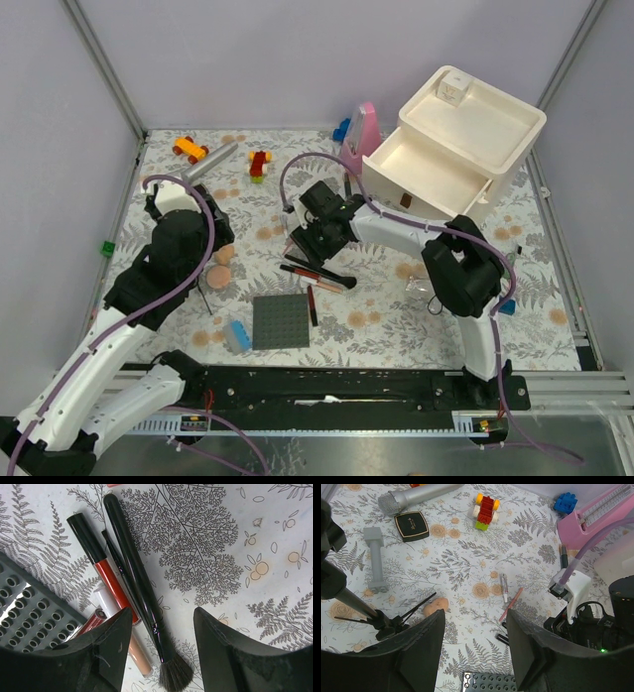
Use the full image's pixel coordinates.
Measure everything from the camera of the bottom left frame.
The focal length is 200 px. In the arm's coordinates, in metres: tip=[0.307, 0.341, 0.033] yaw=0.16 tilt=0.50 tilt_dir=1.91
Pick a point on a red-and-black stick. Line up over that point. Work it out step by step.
Red-and-black stick: pixel (101, 564)
Where the gripper would land: (165, 595)
Gap right in the picture ~ -0.051 m
Gap up in the picture ~ 0.031 m
Picture right, in the arm's axes = (cos(yaw), sin(yaw)) = (cos(0.16), sin(0.16)) = (0.987, 0.159)
Picture up, in the arm's axes = (-sin(yaw), cos(yaw)) = (-0.159, 0.987)
Move = gap right * picture right + gap up * picture up = -0.051 * (0.987, 0.159) + 0.031 * (-0.159, 0.987) = (-0.055, 0.022) m
Target = tip + move = (0.307, 0.341) + (-0.055, 0.022) = (0.252, 0.363) m
Length of the move = sqrt((-0.055)**2 + 0.022**2) = 0.059 m
Lined up before the move (within 0.02 m)? 0.059 >= 0.02, so no
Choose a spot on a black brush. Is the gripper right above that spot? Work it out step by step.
Black brush: pixel (135, 573)
Where the gripper would land: (165, 595)
Gap right in the picture ~ -0.024 m
Gap up in the picture ~ 0.023 m
Picture right, in the arm's axes = (cos(yaw), sin(yaw)) = (cos(0.16), sin(0.16)) = (0.987, 0.159)
Picture up, in the arm's axes = (-sin(yaw), cos(yaw)) = (-0.159, 0.987)
Move = gap right * picture right + gap up * picture up = -0.024 * (0.987, 0.159) + 0.023 * (-0.159, 0.987) = (-0.027, 0.019) m
Target = tip + move = (0.307, 0.341) + (-0.027, 0.019) = (0.280, 0.360) m
Length of the move = sqrt((-0.027)**2 + 0.019**2) = 0.033 m
Lined up (within 0.02 m)? 0.033 >= 0.02, so no
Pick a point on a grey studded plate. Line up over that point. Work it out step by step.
Grey studded plate: pixel (11, 606)
Where the gripper would land: (165, 595)
Gap right in the picture ~ -0.147 m
Gap up in the picture ~ -0.014 m
Picture right, in the arm's axes = (cos(yaw), sin(yaw)) = (cos(0.16), sin(0.16)) = (0.987, 0.159)
Picture up, in the arm's axes = (-sin(yaw), cos(yaw)) = (-0.159, 0.987)
Move = gap right * picture right + gap up * picture up = -0.147 * (0.987, 0.159) + (-0.014) * (-0.159, 0.987) = (-0.143, -0.037) m
Target = tip + move = (0.307, 0.341) + (-0.143, -0.037) = (0.164, 0.304) m
Length of the move = sqrt((-0.143)**2 + (-0.037)**2) = 0.148 m
Lined up before the move (within 0.02 m)? 0.148 >= 0.02, so no
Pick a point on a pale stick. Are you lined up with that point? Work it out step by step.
Pale stick: pixel (139, 656)
Where the gripper would land: (165, 595)
Gap right in the picture ~ -0.026 m
Gap up in the picture ~ -0.067 m
Picture right, in the arm's axes = (cos(yaw), sin(yaw)) = (cos(0.16), sin(0.16)) = (0.987, 0.159)
Picture up, in the arm's axes = (-sin(yaw), cos(yaw)) = (-0.159, 0.987)
Move = gap right * picture right + gap up * picture up = -0.026 * (0.987, 0.159) + (-0.067) * (-0.159, 0.987) = (-0.015, -0.070) m
Target = tip + move = (0.307, 0.341) + (-0.015, -0.070) = (0.292, 0.271) m
Length of the move = sqrt((-0.015)**2 + (-0.070)**2) = 0.072 m
Lined up (within 0.02 m)? 0.072 >= 0.02, so no
